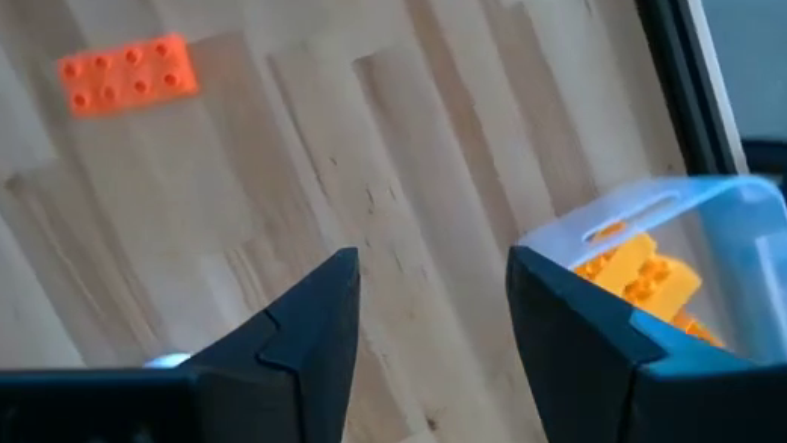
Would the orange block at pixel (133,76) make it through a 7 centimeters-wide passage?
yes
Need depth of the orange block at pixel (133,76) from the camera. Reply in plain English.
26.2 centimeters, roughly.
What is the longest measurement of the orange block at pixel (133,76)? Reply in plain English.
Maybe 6.5 centimeters.
